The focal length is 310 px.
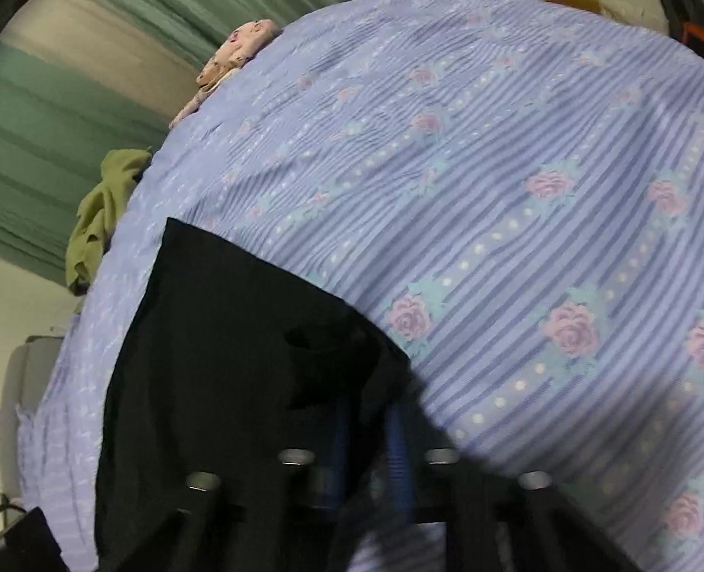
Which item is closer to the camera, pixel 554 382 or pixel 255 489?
pixel 255 489

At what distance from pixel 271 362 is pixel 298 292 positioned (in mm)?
38

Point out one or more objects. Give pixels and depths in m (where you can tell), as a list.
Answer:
- black bag (21, 555)
- pants (202, 349): 0.181 m
- green cloth (101, 219)
- sheet (512, 219): 0.111 m
- floral cloth (232, 53)

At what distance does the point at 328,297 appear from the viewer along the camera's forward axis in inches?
5.60

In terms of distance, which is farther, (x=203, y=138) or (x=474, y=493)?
(x=203, y=138)

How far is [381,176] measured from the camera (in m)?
0.159

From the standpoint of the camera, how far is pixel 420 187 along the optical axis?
0.142 metres

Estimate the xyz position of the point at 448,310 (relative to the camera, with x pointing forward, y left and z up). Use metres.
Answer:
(0.111, -0.036, -0.009)

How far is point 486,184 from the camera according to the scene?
12.4 cm

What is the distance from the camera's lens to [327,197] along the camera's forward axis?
6.87 inches

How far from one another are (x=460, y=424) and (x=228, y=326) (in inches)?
5.54

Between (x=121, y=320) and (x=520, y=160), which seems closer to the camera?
(x=520, y=160)

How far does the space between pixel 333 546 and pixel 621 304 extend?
14.8 centimetres

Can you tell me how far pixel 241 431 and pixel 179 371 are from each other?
0.261 ft

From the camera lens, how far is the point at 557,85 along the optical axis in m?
0.124

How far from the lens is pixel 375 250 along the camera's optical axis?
141mm

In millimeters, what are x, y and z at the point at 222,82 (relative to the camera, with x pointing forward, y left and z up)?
(664, 359, 567)

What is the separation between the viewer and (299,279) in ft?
0.515
